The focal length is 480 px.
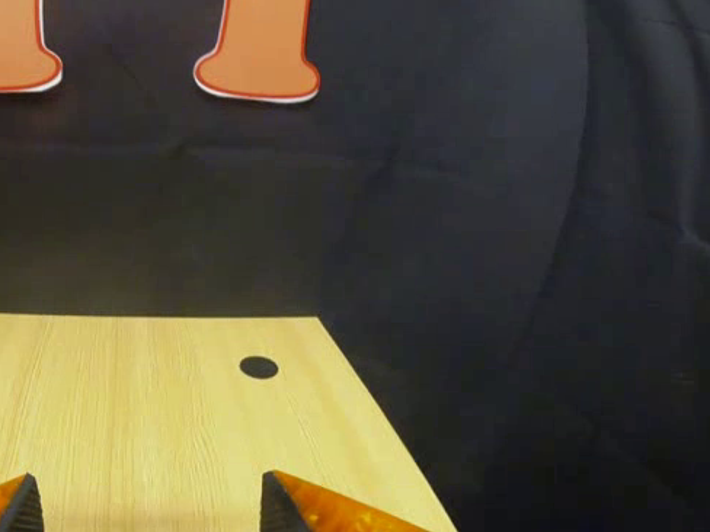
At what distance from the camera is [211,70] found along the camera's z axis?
0.507 m

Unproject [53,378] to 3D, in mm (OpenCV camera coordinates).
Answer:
(-359, 163, 473)

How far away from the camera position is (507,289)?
30.62 inches

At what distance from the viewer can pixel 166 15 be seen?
17.61 inches

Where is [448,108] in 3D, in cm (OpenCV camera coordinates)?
(16.3, -25.6, 66.8)

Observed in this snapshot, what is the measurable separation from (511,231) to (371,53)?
0.394m

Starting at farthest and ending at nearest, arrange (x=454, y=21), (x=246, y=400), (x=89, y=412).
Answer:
(x=454, y=21) → (x=246, y=400) → (x=89, y=412)

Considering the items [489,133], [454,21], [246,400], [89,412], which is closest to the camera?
[89,412]

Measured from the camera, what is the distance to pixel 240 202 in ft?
2.025

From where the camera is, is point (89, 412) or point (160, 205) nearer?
point (89, 412)

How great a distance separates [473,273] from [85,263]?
61.0 centimetres

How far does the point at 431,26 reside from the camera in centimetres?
59.6

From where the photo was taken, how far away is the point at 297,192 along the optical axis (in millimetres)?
644

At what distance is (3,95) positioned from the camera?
0.402m

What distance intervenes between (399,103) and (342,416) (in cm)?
47.2

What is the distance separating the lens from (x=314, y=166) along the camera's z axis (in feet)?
2.080

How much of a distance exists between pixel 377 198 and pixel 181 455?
1.568ft

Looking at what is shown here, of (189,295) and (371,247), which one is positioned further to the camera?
(371,247)

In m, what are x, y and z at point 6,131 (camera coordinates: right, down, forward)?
(-0.397, -0.196, 0.426)

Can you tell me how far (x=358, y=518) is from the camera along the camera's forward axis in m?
0.119

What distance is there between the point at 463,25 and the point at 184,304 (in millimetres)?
653

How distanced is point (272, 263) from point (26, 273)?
1.194ft
